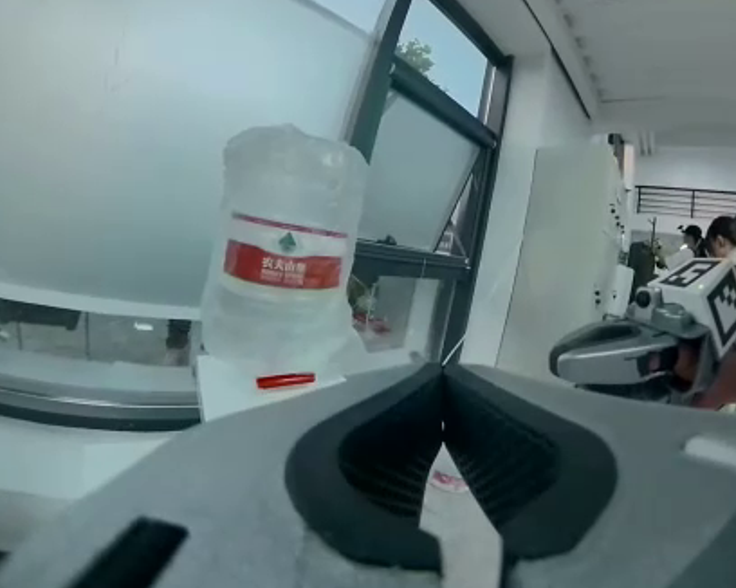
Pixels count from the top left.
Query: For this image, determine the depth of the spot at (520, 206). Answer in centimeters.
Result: I'd say 130.5 cm.
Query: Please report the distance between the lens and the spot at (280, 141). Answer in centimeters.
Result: I'd say 40.2 cm.
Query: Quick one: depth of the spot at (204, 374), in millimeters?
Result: About 564 mm.
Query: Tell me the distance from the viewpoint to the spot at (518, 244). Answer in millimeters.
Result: Estimated at 1323 mm.
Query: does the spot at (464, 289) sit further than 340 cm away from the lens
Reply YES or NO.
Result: NO
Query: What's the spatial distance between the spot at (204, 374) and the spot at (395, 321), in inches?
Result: approx 58.1 in
